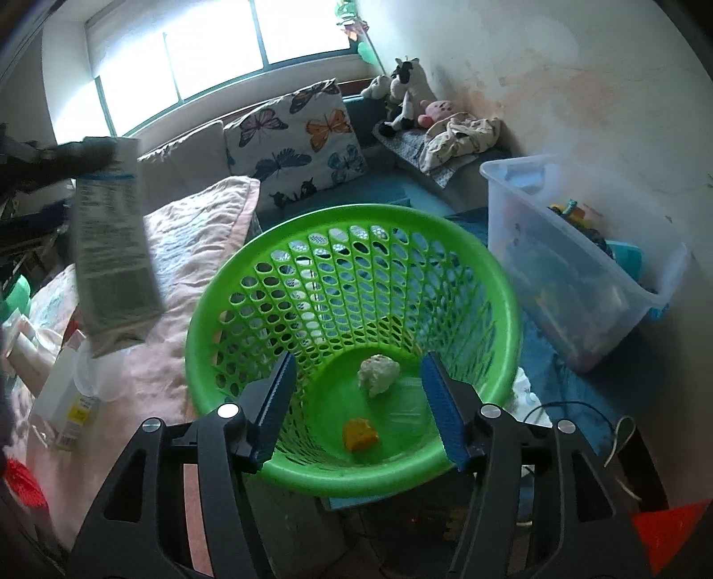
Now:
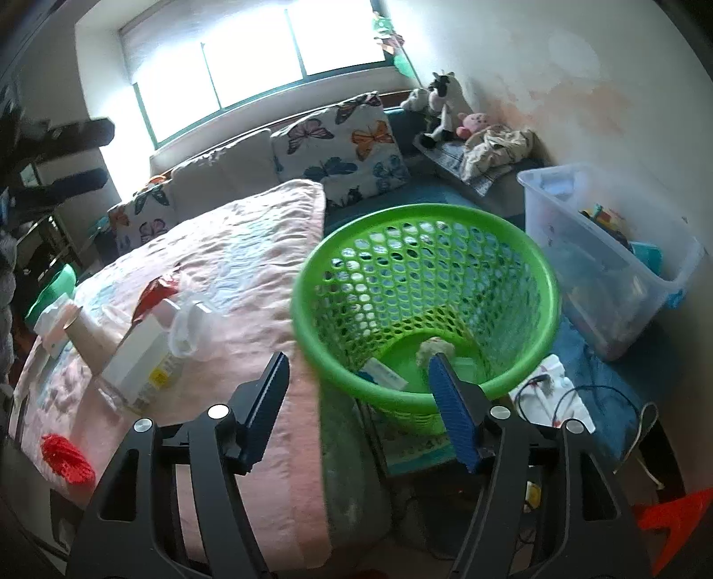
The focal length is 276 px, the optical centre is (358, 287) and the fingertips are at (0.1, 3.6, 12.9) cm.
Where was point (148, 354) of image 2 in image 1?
[69, 389]
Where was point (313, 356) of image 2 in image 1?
[200, 410]
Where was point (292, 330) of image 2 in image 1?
[185, 373]
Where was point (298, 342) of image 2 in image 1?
[189, 388]
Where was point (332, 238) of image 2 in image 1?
[242, 251]
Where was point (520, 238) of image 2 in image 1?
[470, 246]
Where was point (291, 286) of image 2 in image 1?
[191, 315]
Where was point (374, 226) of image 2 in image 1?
[296, 234]
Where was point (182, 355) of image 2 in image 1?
[92, 395]
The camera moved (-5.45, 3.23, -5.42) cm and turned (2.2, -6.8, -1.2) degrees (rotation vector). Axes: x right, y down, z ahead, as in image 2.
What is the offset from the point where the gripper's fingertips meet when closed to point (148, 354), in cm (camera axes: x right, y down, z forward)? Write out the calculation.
In image 1: (69, 389)
Lens distortion: too large to triangulate
Depth by eye ≈ 21.3 cm
Right of the camera ≈ -21.4 cm
Down from the camera ≈ 6.8 cm
Offset = (right, down, depth) - fingertips = (-21.4, 6.8, 21.3) - (0.1, 3.6, 12.9) = (-21.5, 3.2, 8.4) cm
Is that point where the fingertips would close? no
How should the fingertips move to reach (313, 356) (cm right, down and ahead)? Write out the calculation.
In image 1: (200, 410)
Lens distortion: too large to triangulate
Depth by eye ≈ 21.3 cm
Right of the camera ≈ -3.6 cm
Down from the camera ≈ 5.6 cm
Offset = (right, down, depth) - fingertips = (-3.6, 5.6, 21.3) - (0.1, 3.6, 12.9) = (-3.7, 2.0, 8.4) cm
Is that point where the fingertips would close? no
